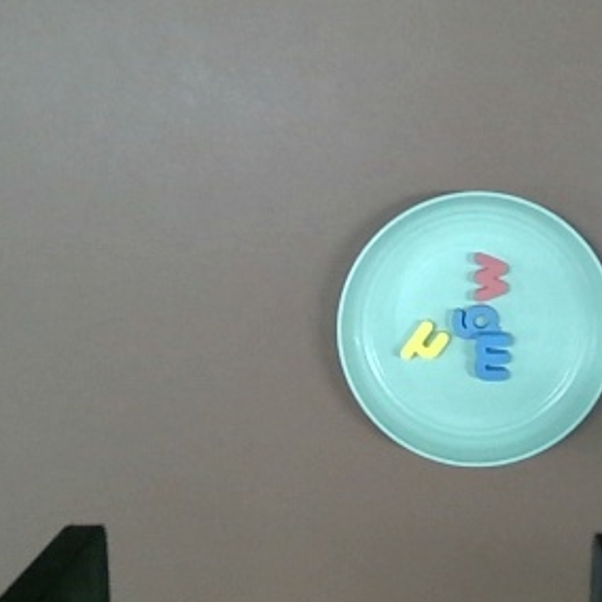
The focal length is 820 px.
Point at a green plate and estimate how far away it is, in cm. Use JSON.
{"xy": [454, 414], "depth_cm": 61.5}
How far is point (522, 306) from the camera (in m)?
0.607
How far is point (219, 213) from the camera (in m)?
0.611
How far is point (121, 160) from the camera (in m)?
0.609
